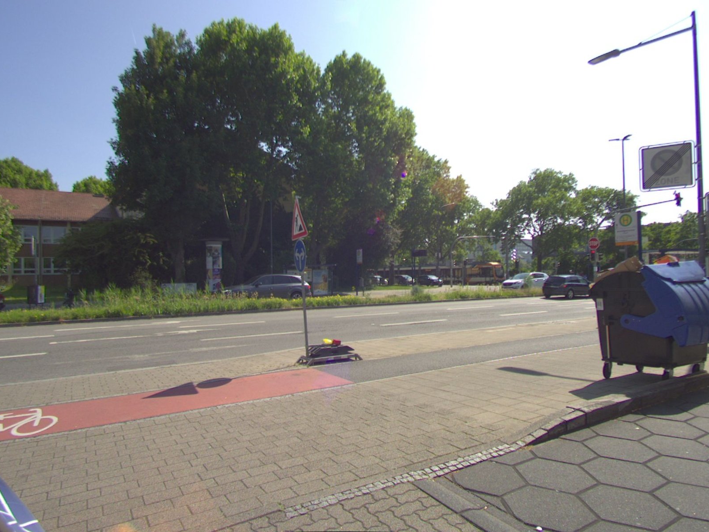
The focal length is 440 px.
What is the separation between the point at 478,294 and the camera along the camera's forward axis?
26499mm

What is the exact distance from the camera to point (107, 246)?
34.1 meters

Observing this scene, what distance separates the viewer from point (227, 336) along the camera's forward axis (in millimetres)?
12083

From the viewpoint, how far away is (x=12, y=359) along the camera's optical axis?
30.0 ft

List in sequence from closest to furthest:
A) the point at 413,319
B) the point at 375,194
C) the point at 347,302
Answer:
1. the point at 413,319
2. the point at 347,302
3. the point at 375,194

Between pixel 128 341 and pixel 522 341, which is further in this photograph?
pixel 128 341

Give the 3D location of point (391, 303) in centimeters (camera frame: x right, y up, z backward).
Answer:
(186, -184, -2269)

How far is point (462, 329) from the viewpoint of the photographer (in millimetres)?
12263

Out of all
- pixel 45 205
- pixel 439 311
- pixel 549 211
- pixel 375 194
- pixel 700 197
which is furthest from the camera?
pixel 549 211

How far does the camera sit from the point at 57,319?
15162mm

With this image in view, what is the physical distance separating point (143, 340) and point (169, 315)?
19.7 ft

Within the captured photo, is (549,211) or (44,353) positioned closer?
(44,353)

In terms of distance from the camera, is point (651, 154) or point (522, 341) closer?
point (522, 341)

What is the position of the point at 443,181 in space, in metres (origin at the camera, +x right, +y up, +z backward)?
(12.00, 11.09, -59.82)

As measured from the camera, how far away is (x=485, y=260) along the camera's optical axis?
65931 millimetres

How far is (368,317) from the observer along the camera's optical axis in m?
16.4

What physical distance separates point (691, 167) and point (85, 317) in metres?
18.7

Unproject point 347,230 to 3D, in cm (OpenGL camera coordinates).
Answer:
(-68, 330, -4281)

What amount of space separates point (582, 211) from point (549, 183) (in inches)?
397

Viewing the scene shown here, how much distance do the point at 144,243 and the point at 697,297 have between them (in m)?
37.4

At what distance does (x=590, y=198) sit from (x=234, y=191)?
62805 millimetres

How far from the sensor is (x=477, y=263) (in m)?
66.8

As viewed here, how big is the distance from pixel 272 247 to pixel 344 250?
23.7 ft
